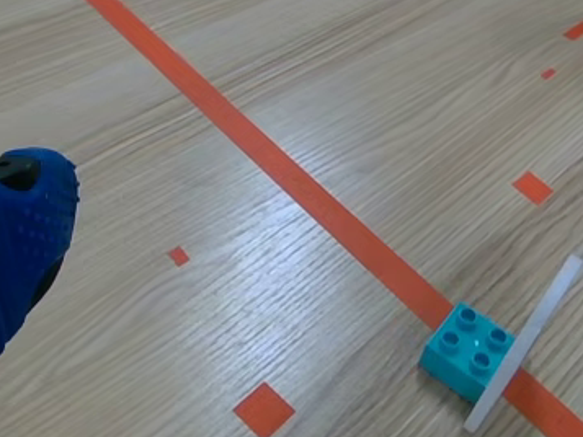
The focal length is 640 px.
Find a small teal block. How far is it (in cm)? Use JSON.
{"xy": [466, 349], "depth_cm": 29.0}
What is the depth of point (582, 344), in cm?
32.2
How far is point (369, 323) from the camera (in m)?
0.317
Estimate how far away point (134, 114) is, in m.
0.397
